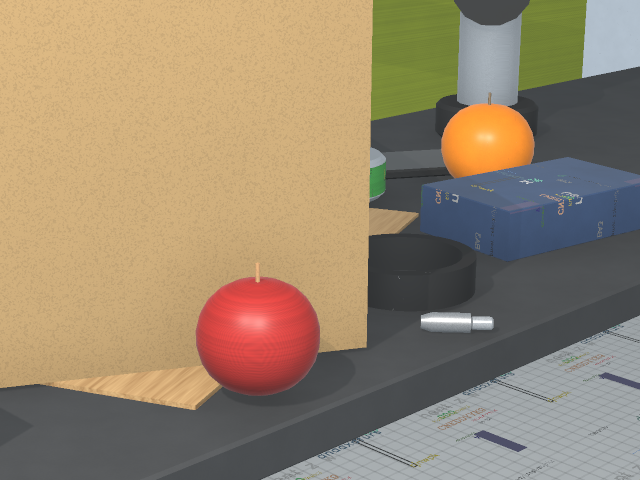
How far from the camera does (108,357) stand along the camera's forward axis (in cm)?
74.4

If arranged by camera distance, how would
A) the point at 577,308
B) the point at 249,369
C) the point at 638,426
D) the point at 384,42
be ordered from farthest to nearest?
1. the point at 638,426
2. the point at 384,42
3. the point at 577,308
4. the point at 249,369

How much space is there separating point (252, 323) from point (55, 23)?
184mm

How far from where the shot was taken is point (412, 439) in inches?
82.06

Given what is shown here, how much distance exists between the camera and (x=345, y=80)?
74.1cm

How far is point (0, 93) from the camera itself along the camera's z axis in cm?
68.6

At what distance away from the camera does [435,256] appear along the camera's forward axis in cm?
92.2

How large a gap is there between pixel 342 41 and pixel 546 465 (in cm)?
138.3

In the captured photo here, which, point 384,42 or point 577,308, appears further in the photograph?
point 384,42

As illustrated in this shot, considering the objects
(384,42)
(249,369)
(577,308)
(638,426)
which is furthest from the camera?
(638,426)

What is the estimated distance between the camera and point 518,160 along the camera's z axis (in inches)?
44.32

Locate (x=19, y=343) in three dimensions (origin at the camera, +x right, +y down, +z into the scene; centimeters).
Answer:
(-16.3, 5.6, 72.6)

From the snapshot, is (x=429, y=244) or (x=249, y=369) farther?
(x=429, y=244)

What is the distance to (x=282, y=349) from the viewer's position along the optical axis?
0.691 metres

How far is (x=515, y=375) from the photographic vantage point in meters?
2.336

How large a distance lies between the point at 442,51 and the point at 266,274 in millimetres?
1360

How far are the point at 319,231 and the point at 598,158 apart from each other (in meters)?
0.585

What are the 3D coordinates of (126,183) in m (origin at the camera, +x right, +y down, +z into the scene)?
(-0.104, -0.030, 0.719)

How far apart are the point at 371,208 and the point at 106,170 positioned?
40.6cm

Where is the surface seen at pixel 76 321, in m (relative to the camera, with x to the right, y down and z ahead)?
(-0.133, 0.045, 0.732)

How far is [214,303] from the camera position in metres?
0.705

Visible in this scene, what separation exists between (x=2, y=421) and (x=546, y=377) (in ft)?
5.688
